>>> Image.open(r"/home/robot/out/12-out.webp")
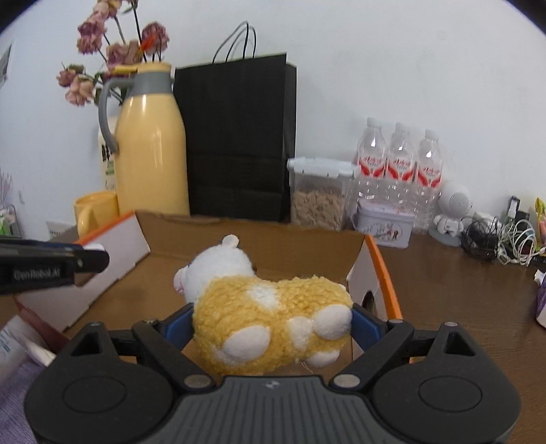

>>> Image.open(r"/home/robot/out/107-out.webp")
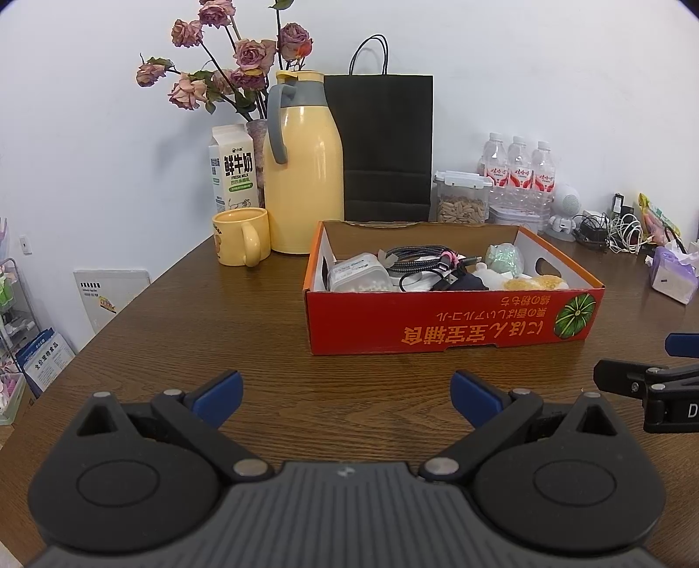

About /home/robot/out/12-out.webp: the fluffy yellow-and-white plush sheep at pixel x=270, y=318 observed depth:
12 cm.
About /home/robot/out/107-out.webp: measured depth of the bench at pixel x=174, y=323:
36 cm.
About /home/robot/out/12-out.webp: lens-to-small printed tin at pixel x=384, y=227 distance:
41 cm.
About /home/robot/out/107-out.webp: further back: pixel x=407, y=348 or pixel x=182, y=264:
Pixel x=182, y=264.
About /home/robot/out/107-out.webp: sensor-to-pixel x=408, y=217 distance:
64 cm.
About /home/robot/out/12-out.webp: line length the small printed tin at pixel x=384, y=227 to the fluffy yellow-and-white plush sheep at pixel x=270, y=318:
36 cm.
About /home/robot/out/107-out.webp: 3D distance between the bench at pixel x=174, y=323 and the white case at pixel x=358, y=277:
23 cm.
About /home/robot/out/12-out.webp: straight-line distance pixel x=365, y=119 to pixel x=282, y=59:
22 cm.
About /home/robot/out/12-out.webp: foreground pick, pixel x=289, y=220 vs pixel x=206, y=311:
Pixel x=206, y=311.
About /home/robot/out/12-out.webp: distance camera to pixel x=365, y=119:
46 cm.
